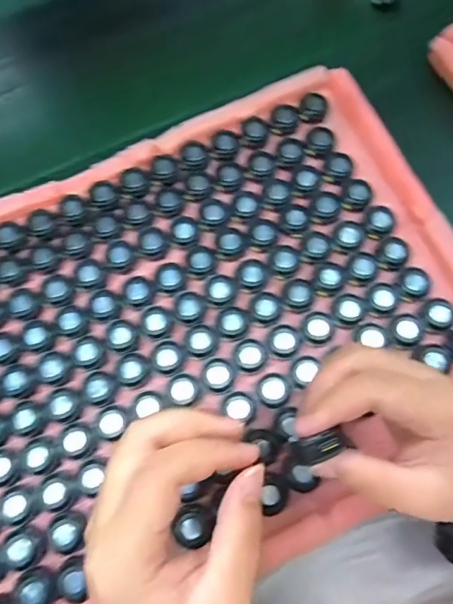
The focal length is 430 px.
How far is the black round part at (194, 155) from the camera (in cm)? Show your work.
Opposite edges: (180, 157), (209, 157)
Real size ≈ 2.7 cm
Apparent size = 209 − 180 = 29 px
Distance from the camera = focal length × real size ÷ apparent size = 430 × 2.7 ÷ 29 = 40.0 cm
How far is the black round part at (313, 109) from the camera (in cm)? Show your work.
Opposite edges: (313, 92), (313, 123)
Real size ≈ 3.0 cm
Apparent size = 123 − 92 = 31 px
Distance from the camera = focal length × real size ÷ apparent size = 430 × 3.0 ÷ 31 = 41.6 cm
